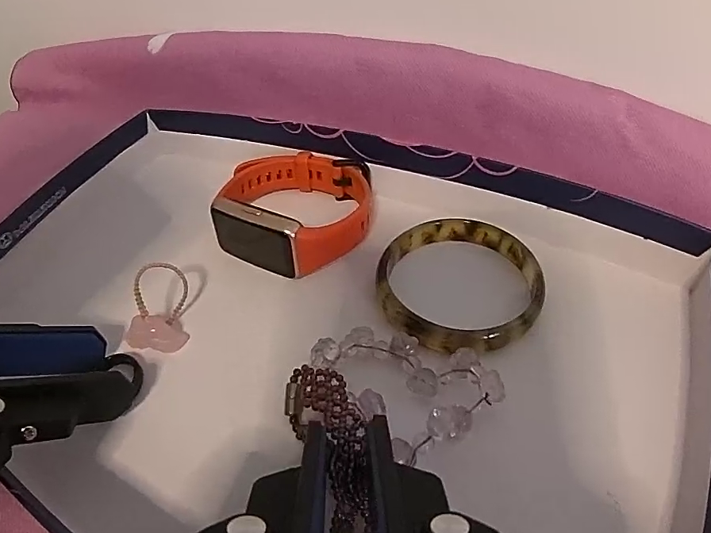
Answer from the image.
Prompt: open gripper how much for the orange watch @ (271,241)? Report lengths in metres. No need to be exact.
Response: I'd estimate 0.06 m.

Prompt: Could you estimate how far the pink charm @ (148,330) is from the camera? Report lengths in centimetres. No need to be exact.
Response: About 17 cm.

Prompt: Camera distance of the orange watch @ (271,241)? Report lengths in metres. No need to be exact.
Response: 0.18 m, roughly.

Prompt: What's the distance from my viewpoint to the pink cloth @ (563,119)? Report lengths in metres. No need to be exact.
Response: Depth: 0.21 m.

